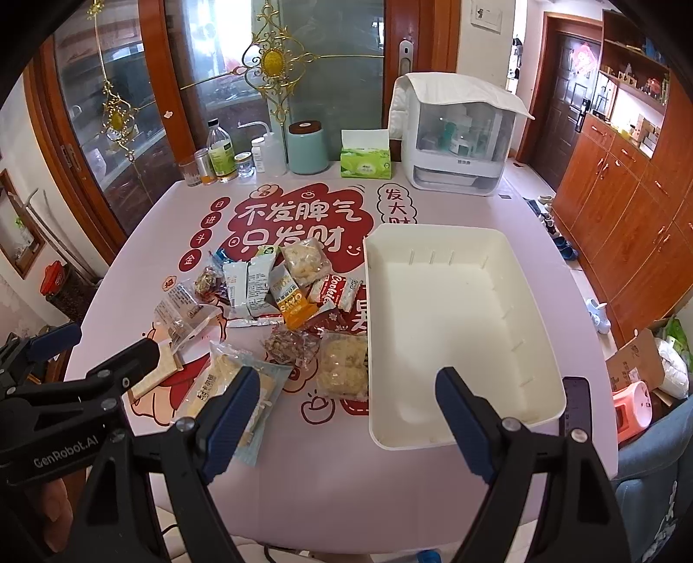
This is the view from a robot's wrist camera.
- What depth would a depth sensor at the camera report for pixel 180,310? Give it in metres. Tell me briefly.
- The depth of pixel 180,310 is 0.362 metres.
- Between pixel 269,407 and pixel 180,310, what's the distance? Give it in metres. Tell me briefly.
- The Euclidean distance from pixel 269,407 to pixel 180,310 measures 0.213 metres.
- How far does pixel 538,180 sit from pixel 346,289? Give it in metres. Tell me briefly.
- The 3D distance between pixel 346,289 and pixel 538,180 comes to 3.000 metres.
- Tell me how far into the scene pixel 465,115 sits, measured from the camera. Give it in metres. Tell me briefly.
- The camera sees pixel 465,115 at a depth of 0.439 metres.
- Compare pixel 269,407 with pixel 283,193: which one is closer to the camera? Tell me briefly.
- For pixel 269,407 versus pixel 283,193, closer to the camera is pixel 269,407.
